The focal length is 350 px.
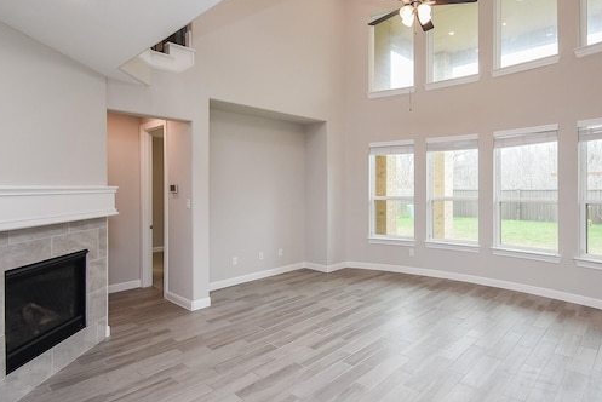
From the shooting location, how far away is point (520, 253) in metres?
4.58

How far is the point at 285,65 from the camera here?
5.32m

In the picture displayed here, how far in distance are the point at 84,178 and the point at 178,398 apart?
2.07 meters

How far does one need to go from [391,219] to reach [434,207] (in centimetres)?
79

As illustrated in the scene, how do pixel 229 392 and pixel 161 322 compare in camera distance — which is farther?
pixel 161 322

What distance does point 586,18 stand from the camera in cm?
400

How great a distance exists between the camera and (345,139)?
20.6 ft

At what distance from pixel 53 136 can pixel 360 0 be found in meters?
5.26

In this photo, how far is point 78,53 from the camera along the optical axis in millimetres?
2956

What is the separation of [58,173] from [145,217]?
2.29 m

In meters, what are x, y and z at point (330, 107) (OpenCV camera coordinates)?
(0.52, -1.62, 6.01)

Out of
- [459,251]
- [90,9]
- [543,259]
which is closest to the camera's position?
[90,9]

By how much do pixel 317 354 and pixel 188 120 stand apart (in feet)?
9.90

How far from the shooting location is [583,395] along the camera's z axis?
2.32 meters

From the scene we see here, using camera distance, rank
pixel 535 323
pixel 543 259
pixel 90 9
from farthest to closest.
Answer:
pixel 543 259
pixel 535 323
pixel 90 9

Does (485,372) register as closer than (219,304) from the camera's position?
Yes

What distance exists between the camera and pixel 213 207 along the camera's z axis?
205 inches

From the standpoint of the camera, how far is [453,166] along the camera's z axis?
17.5 feet

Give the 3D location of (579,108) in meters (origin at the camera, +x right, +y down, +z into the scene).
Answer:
(3.40, -1.13, 3.97)

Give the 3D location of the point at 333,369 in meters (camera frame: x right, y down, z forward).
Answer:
(0.27, 1.36, 2.83)

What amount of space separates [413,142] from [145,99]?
12.8 feet

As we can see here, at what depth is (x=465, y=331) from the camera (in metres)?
3.43

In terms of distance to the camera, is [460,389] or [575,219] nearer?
[460,389]
